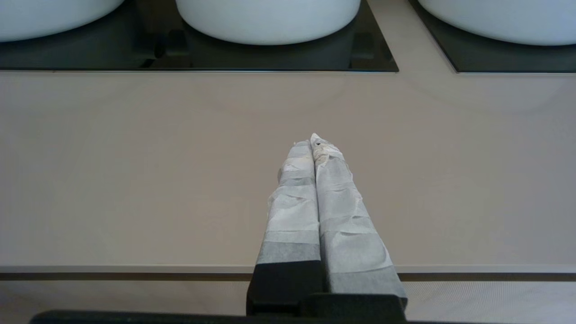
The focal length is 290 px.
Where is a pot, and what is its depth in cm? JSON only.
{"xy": [246, 21], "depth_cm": 40.4}
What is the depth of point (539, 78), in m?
0.395
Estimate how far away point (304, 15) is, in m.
0.400
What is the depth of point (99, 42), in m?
0.436
